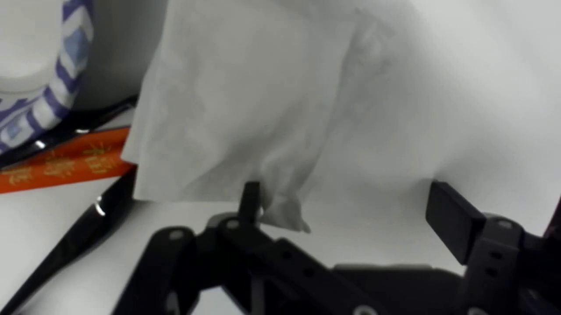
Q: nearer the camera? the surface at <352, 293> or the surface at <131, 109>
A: the surface at <352, 293>
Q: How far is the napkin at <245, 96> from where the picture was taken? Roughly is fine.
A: 14 centimetres
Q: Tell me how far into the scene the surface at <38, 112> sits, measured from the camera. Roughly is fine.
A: 13 centimetres
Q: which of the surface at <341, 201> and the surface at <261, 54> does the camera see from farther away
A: the surface at <341, 201>
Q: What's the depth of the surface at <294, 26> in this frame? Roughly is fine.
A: 14 centimetres
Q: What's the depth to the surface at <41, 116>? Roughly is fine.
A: 13 centimetres
